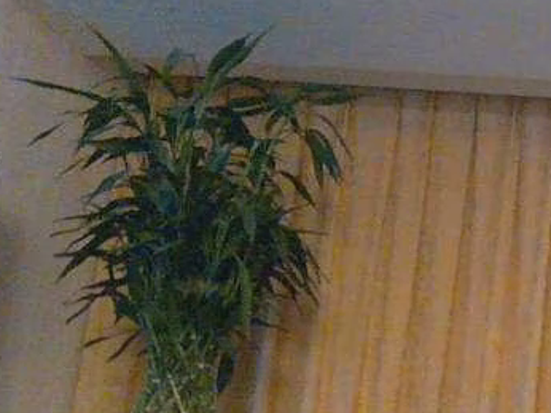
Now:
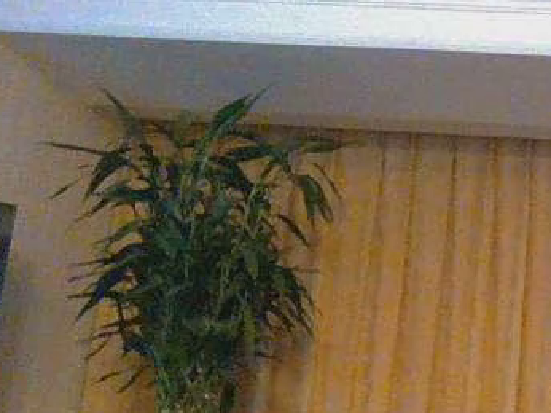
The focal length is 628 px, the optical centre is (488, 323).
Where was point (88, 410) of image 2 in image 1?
[83, 380]
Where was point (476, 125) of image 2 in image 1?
[500, 81]
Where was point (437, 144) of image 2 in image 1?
[456, 103]
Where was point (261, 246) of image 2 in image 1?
[262, 204]
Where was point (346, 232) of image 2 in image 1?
[357, 195]
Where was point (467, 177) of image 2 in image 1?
[489, 139]
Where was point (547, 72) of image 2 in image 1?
out of view
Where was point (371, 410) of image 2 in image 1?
[381, 387]
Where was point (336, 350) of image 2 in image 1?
[345, 322]
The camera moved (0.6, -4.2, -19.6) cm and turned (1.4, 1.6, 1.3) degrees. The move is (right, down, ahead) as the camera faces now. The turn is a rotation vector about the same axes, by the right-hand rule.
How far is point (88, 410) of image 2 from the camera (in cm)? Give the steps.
Match in image 1: (83, 380)
Lens distortion: too large to triangulate
Depth ≈ 264.2 cm
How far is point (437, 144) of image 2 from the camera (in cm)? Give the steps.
Match in image 1: (456, 103)
Lens distortion: small
Corrected for the turn = (456, 103) rotated by (-1.4, -1.6, -1.3) degrees = (434, 121)
Parallax in y = 121 − 144 = -23 px
Pixels from centre = 121 − 323 = -202 px
Depth = (focal length × move down − pixels from centre × move ahead) ÷ parallax = (628 × (-4.2) − (-202) × (-19.6)) ÷ (-23) = (-2637.6 − 3959.2) ÷ (-23) = -6596.8 ÷ (-23) = 286.8 cm
